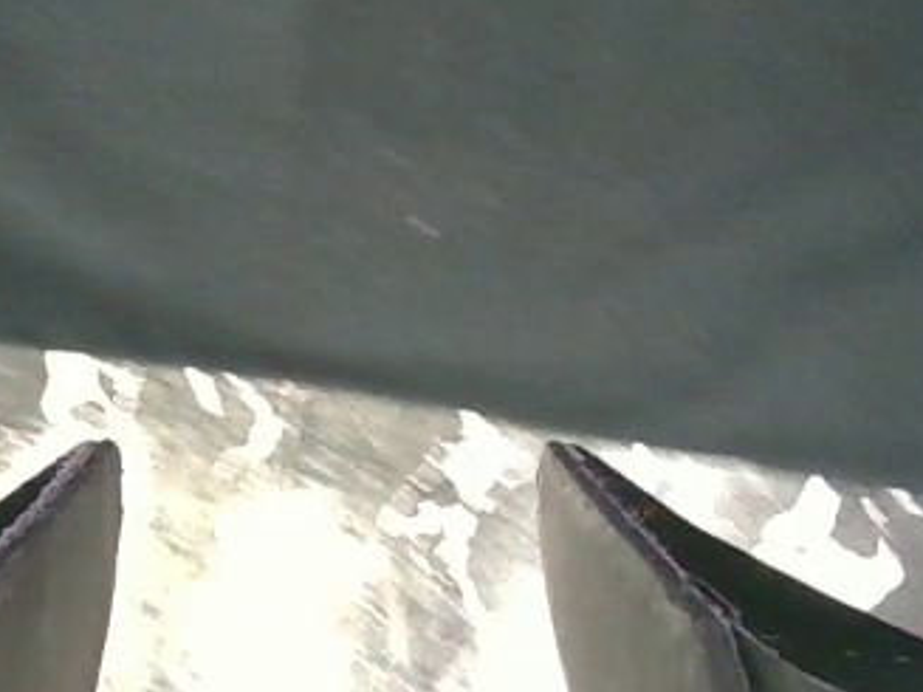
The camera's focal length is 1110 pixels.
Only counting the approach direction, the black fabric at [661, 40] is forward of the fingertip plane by 7.5 centimeters.
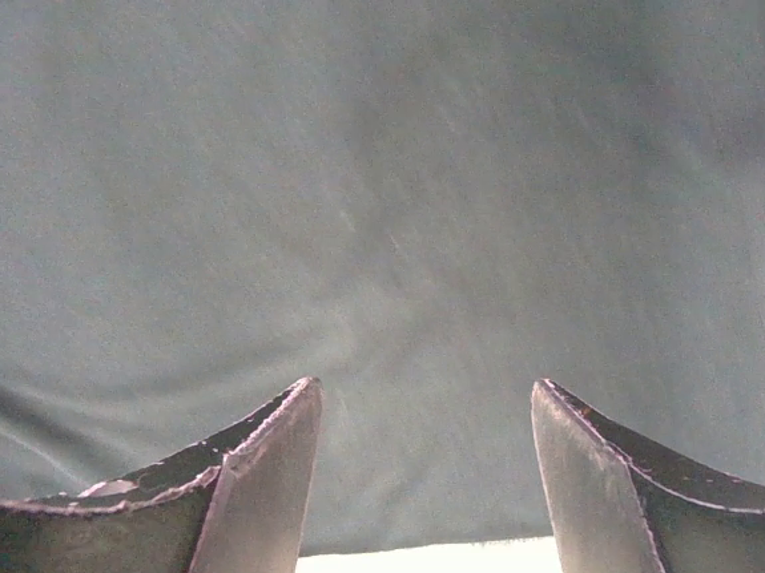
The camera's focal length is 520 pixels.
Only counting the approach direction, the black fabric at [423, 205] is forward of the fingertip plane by 11.1 centimeters.
